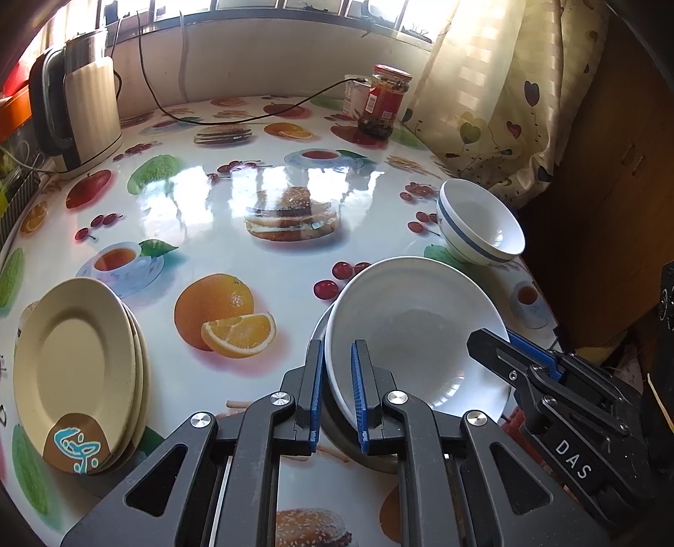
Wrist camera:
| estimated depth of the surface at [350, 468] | 13.8 centimetres. |
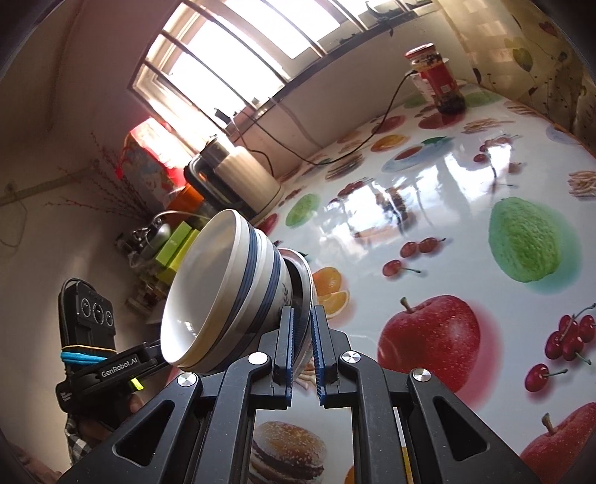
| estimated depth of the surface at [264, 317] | 11.3 centimetres. |
